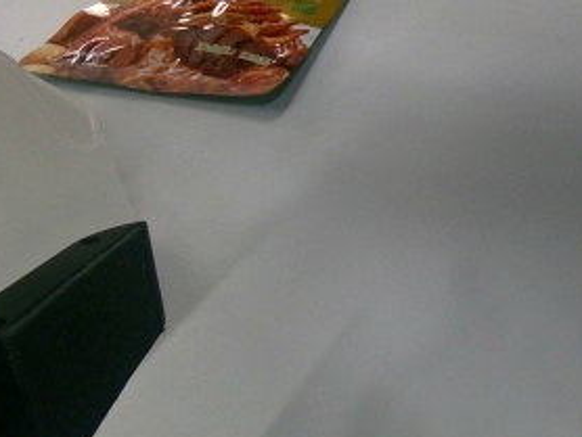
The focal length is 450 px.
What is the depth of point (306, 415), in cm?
13.8
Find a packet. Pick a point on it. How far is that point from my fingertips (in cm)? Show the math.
Where the fingertips would meet: at (391, 277), depth ≈ 11.2 cm
Packet: at (214, 47), depth ≈ 25.0 cm
Forward = object depth − fingertip depth = 25.0 − 11.2 = 13.8 cm
Right of the fingertips ≈ -8.4 cm
Down from the fingertips ≈ -12.0 cm
Straight-line distance = √(forward² + right² + down²) = √(13.8² + (-8.4)² + (-12.0)²) = 20.1 cm
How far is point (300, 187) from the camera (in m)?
0.198
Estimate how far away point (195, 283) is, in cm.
16.9
